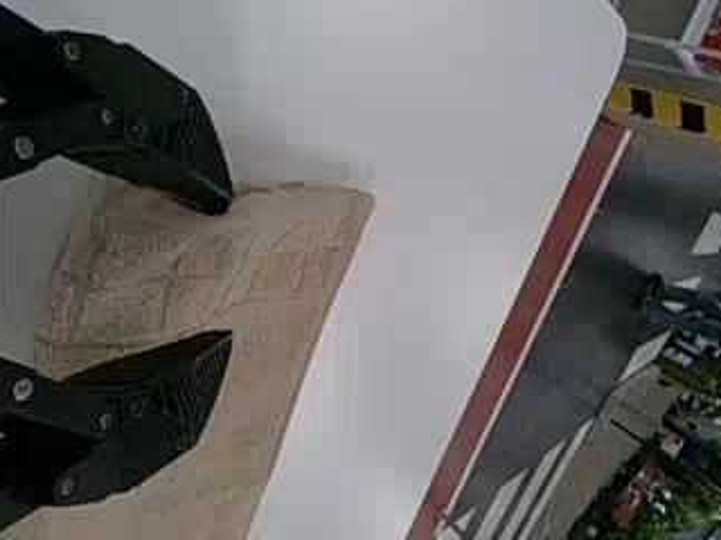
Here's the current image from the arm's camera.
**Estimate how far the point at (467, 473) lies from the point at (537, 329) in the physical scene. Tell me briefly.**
The distance is about 4.1 feet.

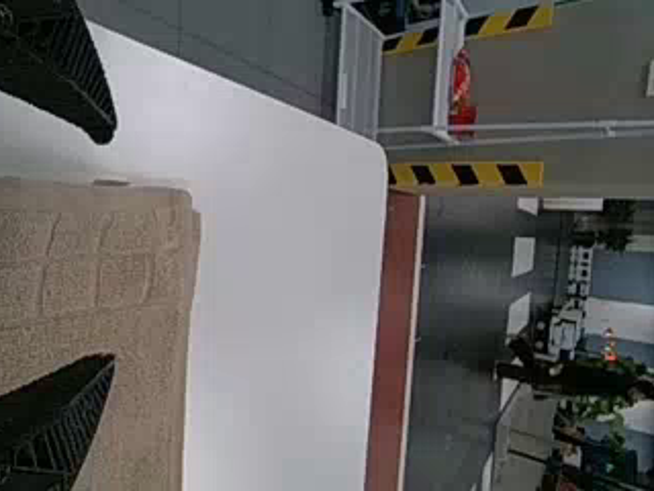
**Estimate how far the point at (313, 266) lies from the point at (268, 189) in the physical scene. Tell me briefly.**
The distance is about 0.3 feet.

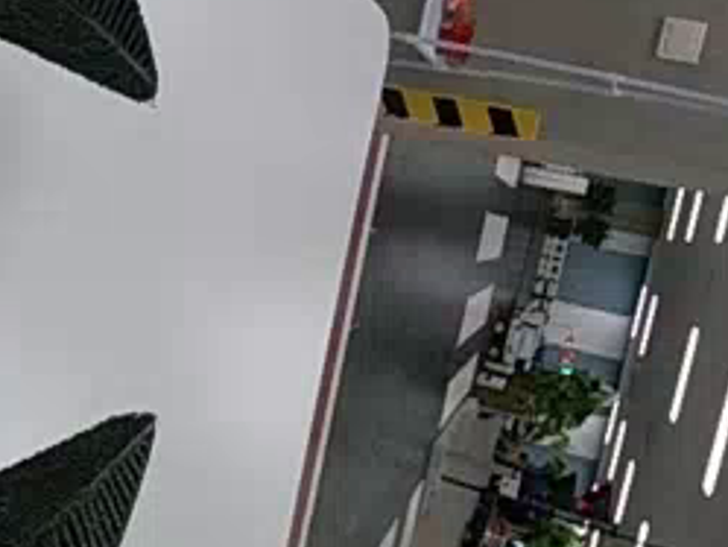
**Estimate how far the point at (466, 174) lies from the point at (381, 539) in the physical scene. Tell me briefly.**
The distance is about 10.3 feet.

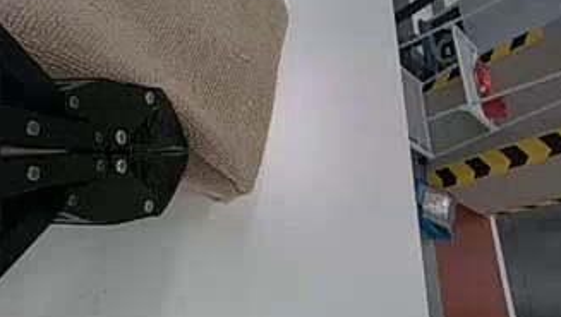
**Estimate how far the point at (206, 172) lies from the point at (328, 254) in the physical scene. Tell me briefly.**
The distance is about 0.4 feet.

